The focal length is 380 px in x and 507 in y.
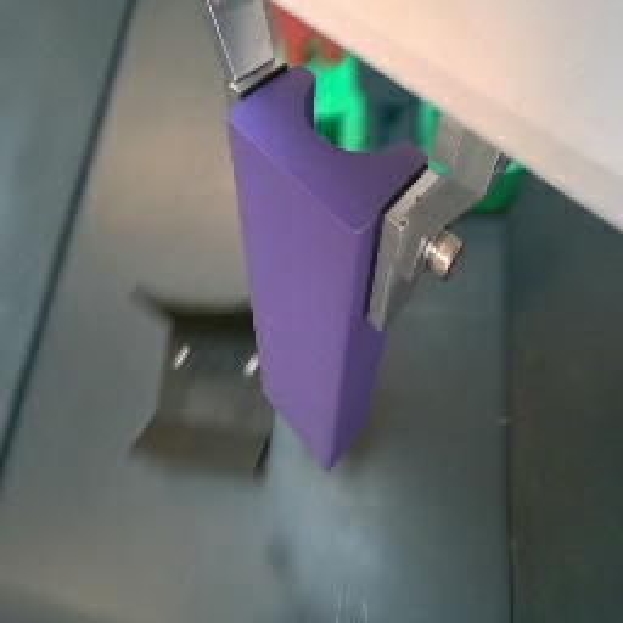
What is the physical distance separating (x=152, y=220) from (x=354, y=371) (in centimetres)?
35.9

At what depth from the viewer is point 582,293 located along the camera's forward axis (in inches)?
11.21

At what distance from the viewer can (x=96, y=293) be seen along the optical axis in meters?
0.43

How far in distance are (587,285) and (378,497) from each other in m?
0.20

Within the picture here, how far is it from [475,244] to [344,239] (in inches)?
11.87

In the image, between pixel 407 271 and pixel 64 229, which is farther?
pixel 64 229

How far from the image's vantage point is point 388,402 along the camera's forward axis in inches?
13.50

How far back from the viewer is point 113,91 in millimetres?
511

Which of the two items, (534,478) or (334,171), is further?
(534,478)

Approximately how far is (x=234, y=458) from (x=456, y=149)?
10.99 inches

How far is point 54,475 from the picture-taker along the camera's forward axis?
0.39 meters

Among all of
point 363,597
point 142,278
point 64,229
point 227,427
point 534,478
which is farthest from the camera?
point 64,229

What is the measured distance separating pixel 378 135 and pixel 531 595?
0.29 metres

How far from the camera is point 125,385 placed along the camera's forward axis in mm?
396

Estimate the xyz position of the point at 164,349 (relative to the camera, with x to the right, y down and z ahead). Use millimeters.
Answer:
(-147, 30, 398)

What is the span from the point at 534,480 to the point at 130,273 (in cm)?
42.0

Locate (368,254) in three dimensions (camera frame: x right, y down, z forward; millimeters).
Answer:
(19, -13, 112)

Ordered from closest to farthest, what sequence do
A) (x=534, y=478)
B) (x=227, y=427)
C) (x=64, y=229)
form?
1. (x=534, y=478)
2. (x=227, y=427)
3. (x=64, y=229)

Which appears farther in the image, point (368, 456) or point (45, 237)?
point (45, 237)

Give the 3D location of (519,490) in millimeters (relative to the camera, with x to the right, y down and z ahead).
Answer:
(169, 105, 295)

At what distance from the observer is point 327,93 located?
38.1 centimetres

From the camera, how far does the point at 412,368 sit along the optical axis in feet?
1.14

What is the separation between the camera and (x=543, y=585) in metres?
0.27
